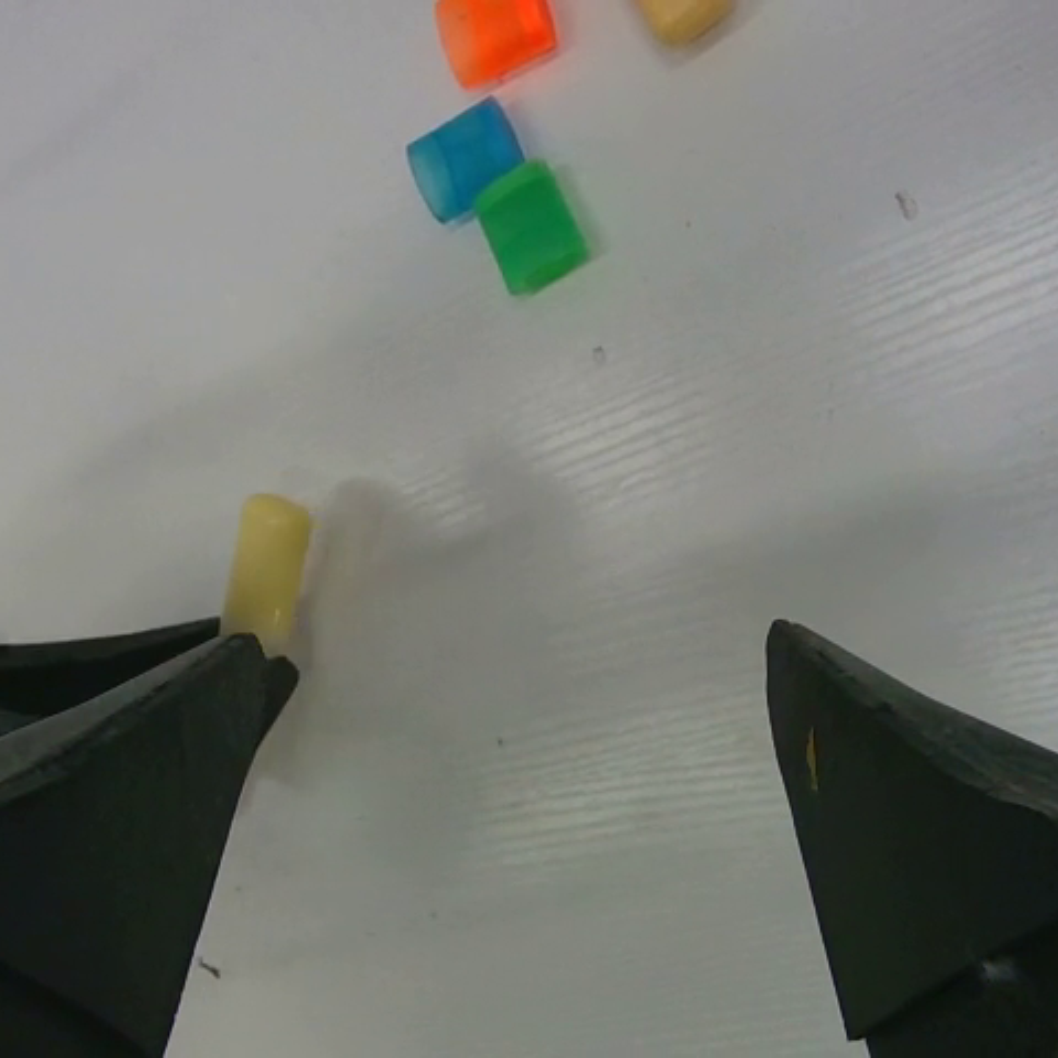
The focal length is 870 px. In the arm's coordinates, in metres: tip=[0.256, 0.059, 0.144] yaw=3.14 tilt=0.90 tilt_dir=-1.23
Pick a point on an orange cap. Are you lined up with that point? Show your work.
Orange cap: at (490, 38)
Going straight down, the gripper lands at: (687, 579)
Error right in the image: about -0.051 m
Error up in the image: about 0.160 m
Image right, in the arm's axes = (cos(yaw), sin(yaw)) = (cos(3.14), sin(3.14)) = (-1.000, 0.002)
Image up, in the arm's axes = (-sin(yaw), cos(yaw)) = (-0.002, -1.000)
Move = error right * image right + error up * image up = -0.051 * (-1.000, 0.002) + 0.160 * (-0.002, -1.000) = (0.051, -0.160) m
Target = tip + move = (0.256, 0.059) + (0.051, -0.160) = (0.307, -0.101) m
Length of the move = sqrt(0.051^2 + (-0.160)^2) = 0.168 m
Lined up (within 0.02 m)? 0.168 >= 0.02, so no
